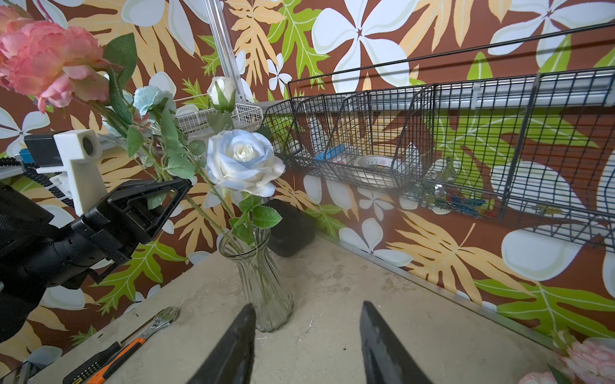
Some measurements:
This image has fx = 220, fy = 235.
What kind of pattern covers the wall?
The wall is covered with a pattern of large flowers and leaves on a brown background.
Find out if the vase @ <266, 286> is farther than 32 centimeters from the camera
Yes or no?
Yes
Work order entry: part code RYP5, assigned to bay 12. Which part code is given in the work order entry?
The part code given in the work order entry is RYP5.
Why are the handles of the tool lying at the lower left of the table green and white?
The handles of that tool are not green and white; they are orange and black.
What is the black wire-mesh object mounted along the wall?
A wire basket rack
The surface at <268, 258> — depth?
Approx. 41.9 centimeters
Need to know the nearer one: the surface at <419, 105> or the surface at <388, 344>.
The surface at <388, 344>
